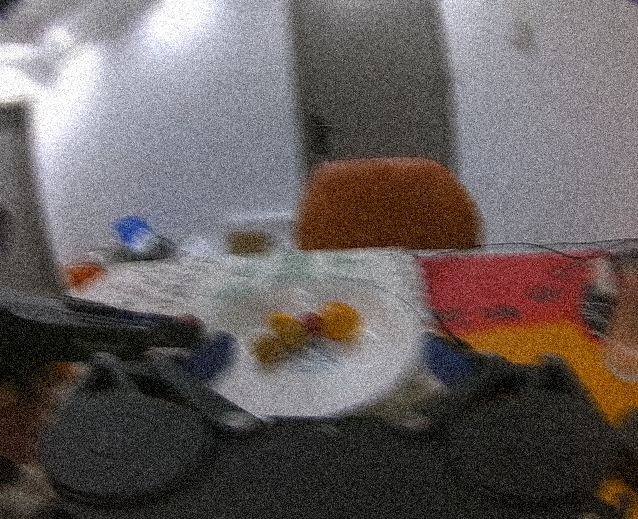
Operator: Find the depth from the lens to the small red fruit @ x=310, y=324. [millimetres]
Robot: 286 millimetres
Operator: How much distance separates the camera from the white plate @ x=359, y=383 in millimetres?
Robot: 225 millimetres
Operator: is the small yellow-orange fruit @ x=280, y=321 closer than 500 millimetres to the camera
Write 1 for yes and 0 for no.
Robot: 1
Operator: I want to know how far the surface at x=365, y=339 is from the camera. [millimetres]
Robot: 279 millimetres
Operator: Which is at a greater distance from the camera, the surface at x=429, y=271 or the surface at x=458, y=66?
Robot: the surface at x=458, y=66
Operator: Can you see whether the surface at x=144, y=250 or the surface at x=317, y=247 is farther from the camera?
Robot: the surface at x=144, y=250
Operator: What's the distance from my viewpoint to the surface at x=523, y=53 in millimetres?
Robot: 622 millimetres
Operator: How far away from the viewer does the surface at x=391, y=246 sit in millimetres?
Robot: 785 millimetres
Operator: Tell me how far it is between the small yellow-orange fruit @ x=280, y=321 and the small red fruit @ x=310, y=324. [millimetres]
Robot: 33 millimetres
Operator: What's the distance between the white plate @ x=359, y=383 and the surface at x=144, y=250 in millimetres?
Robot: 1921 millimetres
